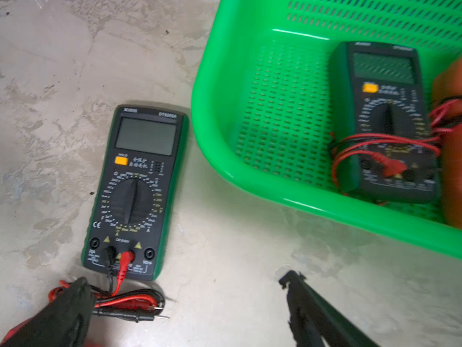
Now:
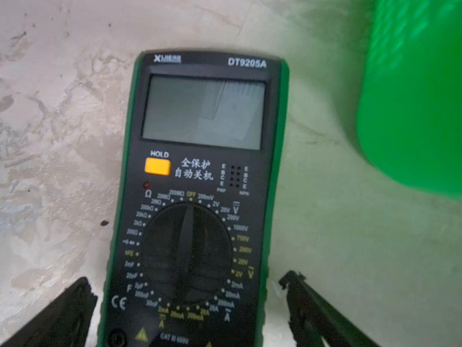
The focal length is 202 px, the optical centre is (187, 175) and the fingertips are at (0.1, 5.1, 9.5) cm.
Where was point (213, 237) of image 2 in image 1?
[145, 194]
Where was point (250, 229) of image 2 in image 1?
[162, 191]
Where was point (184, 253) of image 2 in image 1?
[130, 201]
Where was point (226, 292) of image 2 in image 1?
[148, 219]
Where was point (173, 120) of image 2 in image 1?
[131, 139]
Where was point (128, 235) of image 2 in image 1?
[104, 193]
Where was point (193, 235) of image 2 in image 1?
[135, 193]
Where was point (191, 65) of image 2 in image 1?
[141, 114]
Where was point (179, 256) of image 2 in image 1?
[128, 202]
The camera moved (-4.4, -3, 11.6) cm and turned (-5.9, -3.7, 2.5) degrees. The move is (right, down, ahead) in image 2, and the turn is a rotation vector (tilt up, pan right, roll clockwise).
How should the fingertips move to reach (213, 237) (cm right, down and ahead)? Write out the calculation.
In image 1: (145, 194)
Lens distortion: small
Without the rotation = (145, 194) rotated by (5.9, 3.7, -2.5) degrees = (159, 175)
Disparity in y = 175 - 237 = -62 px
Pixels from centre = 175 - 175 = 0 px
Depth = (focal length * move down - pixels from centre * move ahead) / disparity = (202 * (-3) - 0 * 11.6) / (-62) = (-606 - 0) / (-62) = -606 / (-62) = 9.8 cm
Right of the camera ≈ 1.3 cm
Down from the camera ≈ 2.8 cm
Offset = (right, down, depth) - fingertips = (1.3, 2.8, 9.8) - (0.1, 5.1, 9.5) = (1.2, -2.3, 0.3) cm
Between the fingers? no
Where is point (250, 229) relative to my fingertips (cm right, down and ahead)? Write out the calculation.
In image 1: (162, 191)
Lens distortion: small
Without the rotation = (162, 191) rotated by (5.9, 3.7, -2.5) degrees = (175, 171)
Disparity in x = 175 - 250 = -75 px
Pixels from centre = 175 - 187 = -12 px
Depth = (focal length * move right - pixels from centre * move ahead) / disparity = (202 * (-4.4) - (-12) * 11.6) / (-75) = (-888.8 - (-139.2)) / (-75) = -749.6 / (-75) = 10.0 cm
Right of the camera ≈ 3.1 cm
Down from the camera ≈ 2.5 cm
Offset = (right, down, depth) - fingertips = (3.1, 2.5, 10.0) - (0.1, 5.1, 9.5) = (3.0, -2.6, 0.5) cm
Between the fingers? no
